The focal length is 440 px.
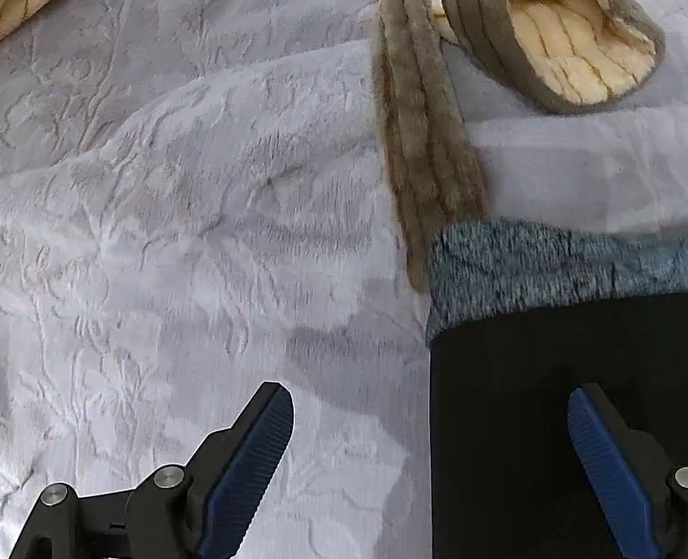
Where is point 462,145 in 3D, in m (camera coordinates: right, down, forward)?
(0.054, -0.063, 0.190)

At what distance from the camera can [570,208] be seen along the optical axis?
182mm

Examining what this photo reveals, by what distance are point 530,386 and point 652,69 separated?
19.4 centimetres

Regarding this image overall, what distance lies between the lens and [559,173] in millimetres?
186

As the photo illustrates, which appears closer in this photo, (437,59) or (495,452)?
(495,452)

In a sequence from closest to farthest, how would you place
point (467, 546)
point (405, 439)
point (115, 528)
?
point (115, 528)
point (467, 546)
point (405, 439)

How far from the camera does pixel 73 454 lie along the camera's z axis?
0.626 ft

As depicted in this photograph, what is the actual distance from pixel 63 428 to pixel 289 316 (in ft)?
0.494

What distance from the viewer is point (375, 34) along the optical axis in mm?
216

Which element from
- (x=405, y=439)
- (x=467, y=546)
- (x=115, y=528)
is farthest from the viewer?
(x=405, y=439)

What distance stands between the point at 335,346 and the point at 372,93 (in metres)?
0.126

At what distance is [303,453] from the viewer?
0.568 feet

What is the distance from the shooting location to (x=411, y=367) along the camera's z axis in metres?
0.176

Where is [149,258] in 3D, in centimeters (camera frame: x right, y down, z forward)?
(-10.0, -1.0, 20.7)

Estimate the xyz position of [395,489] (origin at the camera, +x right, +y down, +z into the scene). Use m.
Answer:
(0.018, 0.085, 0.162)

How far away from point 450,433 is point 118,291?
0.568ft

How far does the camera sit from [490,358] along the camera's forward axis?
0.478 feet

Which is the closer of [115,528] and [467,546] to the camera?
[115,528]

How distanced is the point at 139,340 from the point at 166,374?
2.3 cm

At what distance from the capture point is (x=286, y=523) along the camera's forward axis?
165 millimetres

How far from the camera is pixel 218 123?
0.214m

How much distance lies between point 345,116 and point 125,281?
5.55 inches

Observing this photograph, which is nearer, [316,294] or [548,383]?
[548,383]
